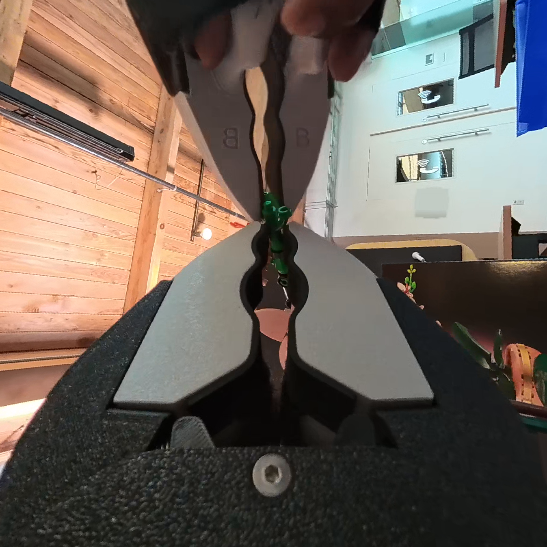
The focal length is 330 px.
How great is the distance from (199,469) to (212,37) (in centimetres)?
11.1

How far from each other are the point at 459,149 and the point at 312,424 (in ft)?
17.38

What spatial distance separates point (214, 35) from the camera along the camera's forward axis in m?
0.09

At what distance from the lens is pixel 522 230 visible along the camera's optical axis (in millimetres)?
3973

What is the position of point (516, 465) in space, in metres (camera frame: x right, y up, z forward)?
(0.040, -0.031, 0.056)

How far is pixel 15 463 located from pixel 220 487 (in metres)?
0.04

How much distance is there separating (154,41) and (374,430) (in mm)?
123

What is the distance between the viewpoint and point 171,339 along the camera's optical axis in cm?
7.9

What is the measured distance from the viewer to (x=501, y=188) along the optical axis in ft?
13.50

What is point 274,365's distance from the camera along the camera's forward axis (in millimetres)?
439

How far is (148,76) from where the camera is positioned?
2.92 meters

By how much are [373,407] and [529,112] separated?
45.2 centimetres

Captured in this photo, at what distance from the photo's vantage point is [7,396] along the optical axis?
140.2 cm

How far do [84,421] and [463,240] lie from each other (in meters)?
5.29

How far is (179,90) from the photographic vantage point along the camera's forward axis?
0.11 meters

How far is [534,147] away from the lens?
3.97 meters

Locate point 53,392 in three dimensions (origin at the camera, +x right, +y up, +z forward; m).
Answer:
(-0.044, -0.024, 0.068)

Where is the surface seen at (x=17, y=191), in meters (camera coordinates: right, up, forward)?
(-1.715, 0.561, 2.155)
